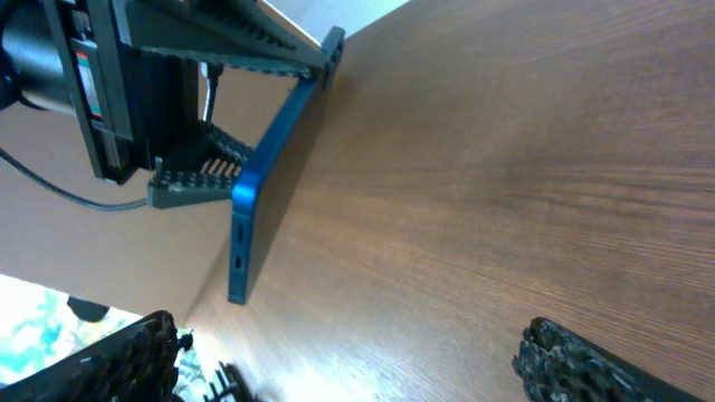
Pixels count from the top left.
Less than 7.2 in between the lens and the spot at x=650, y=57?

No.

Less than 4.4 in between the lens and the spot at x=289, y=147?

No.

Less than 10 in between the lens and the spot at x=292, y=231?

No.

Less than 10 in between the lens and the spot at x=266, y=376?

No.

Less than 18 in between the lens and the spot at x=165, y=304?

No.

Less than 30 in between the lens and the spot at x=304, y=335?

Yes.

